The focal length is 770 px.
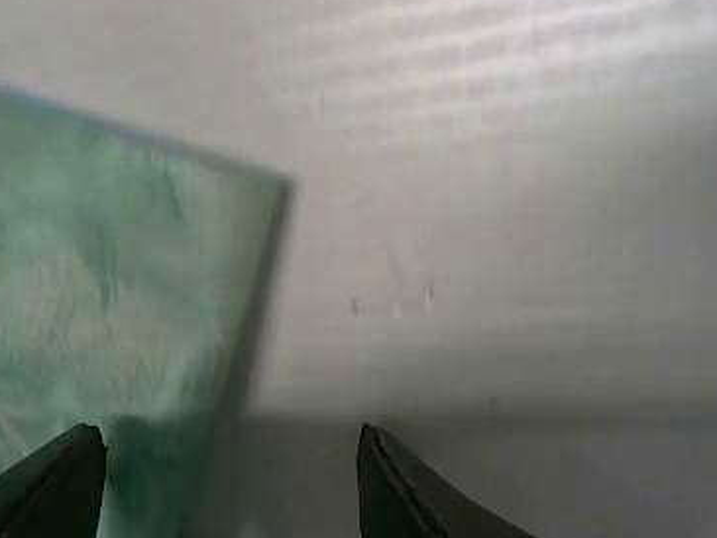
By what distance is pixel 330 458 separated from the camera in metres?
0.15

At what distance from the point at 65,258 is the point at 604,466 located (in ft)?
0.36

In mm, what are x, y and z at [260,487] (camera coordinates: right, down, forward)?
(-20, 46, 156)

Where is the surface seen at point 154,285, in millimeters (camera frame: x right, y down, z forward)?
(-41, 3, 152)

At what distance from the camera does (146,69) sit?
150 mm

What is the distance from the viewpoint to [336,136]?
0.14 meters

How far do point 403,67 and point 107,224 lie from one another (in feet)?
0.22

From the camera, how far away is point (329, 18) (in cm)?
13.6

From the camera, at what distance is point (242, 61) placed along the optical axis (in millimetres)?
142

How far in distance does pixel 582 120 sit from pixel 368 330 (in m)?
0.05

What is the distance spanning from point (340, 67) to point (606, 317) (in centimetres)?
6.0

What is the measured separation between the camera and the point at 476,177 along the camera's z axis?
13.1cm

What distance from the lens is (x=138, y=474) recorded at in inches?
5.95

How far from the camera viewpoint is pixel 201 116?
0.483 ft

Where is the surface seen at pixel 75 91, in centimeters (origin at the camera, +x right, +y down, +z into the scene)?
(-5.8, -3.7, 15.7)

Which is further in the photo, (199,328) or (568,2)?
(199,328)

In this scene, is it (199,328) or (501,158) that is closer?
(501,158)

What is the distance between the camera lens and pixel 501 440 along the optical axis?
136 millimetres

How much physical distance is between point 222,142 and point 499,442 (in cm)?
7.5

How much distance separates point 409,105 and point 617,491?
7.3cm

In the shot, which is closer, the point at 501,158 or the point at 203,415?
the point at 501,158
